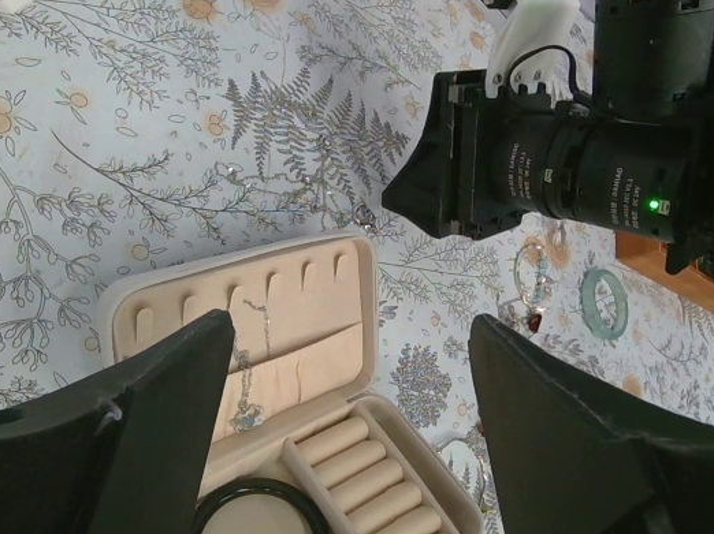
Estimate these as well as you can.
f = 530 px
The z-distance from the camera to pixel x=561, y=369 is 0.102 m.
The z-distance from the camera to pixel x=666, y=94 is 0.220 m.
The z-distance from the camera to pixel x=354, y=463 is 0.303 m.
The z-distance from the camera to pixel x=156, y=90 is 0.314 m.
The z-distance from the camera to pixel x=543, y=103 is 0.321 m.
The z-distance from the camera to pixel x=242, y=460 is 0.287 m.
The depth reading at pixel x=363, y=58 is 0.419 m.
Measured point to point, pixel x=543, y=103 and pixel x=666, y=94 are 0.106 m apart.
